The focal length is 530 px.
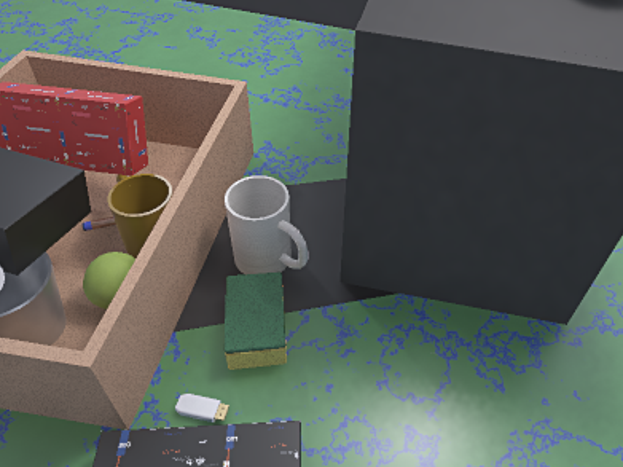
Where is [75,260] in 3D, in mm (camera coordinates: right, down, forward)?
(-267, 29, 650)

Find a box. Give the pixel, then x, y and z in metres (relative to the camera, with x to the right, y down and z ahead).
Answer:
(196,461), at (-0.092, 0.187, 0.468)

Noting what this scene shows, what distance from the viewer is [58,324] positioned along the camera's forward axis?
0.572 metres

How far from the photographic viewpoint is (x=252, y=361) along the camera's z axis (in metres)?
0.549

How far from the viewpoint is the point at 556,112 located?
394mm

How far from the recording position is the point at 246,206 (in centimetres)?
62.8

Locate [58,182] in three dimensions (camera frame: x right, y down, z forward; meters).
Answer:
(-0.242, -0.051, 0.544)

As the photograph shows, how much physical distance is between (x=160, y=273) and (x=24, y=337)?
0.455 ft

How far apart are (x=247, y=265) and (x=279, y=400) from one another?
15.6 centimetres

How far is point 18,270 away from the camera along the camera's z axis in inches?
20.43

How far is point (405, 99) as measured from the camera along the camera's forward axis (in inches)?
16.59

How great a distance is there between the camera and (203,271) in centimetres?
64.1

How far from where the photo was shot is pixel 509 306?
58.6 cm

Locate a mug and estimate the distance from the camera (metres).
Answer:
[266, 233], 0.576 metres
